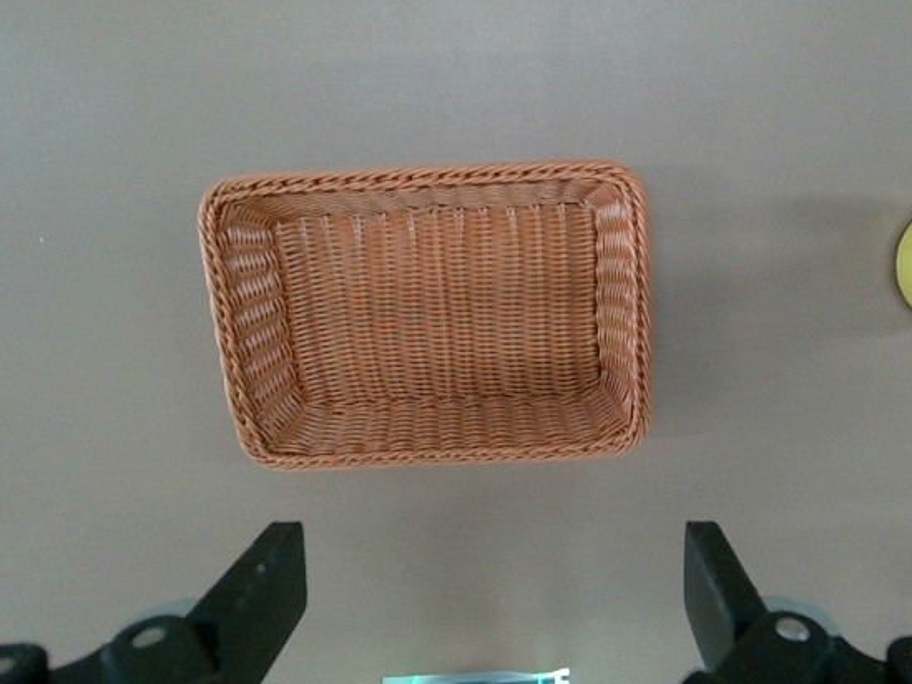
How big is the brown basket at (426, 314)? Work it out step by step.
Physical size: about 33.9 cm
Opposite edges: (217, 325), (647, 306)
Size in the image = sqrt((647 - 217)^2 + (325 - 306)^2) = 430 px
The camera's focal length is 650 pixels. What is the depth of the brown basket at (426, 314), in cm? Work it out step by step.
Distance = focal length * physical size / size in the image = 650 * 33.9 / 430 = 51.2 cm
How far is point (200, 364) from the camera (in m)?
0.58
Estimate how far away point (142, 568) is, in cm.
62.5
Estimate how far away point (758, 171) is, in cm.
54.3
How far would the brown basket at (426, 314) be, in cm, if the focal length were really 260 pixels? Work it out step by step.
Distance = focal length * physical size / size in the image = 260 * 33.9 / 430 = 20.5 cm
